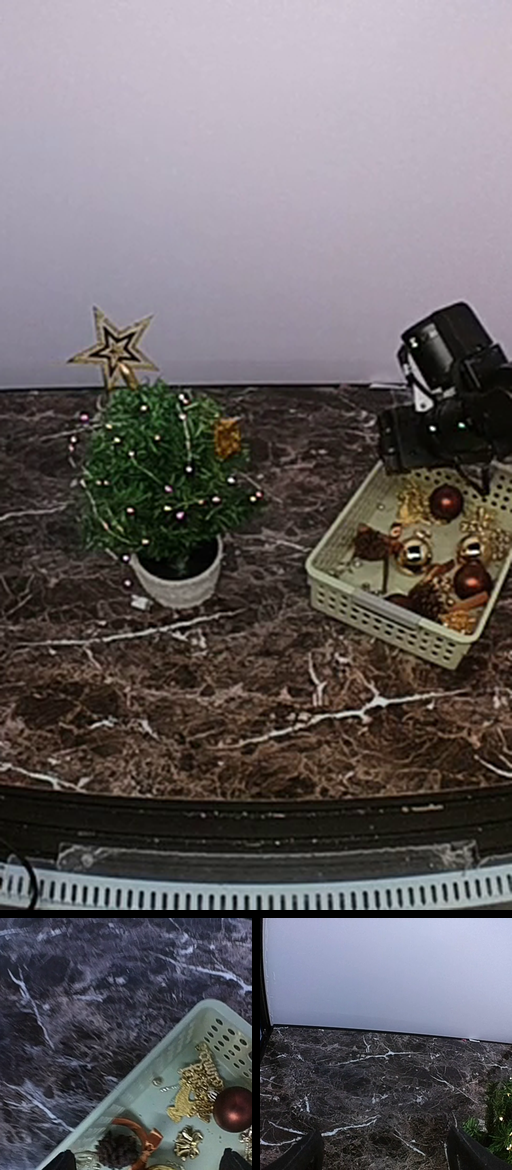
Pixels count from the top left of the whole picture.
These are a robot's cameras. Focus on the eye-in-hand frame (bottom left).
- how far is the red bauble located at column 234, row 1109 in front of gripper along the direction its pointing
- about 10.4 cm
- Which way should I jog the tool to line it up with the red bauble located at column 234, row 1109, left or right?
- right
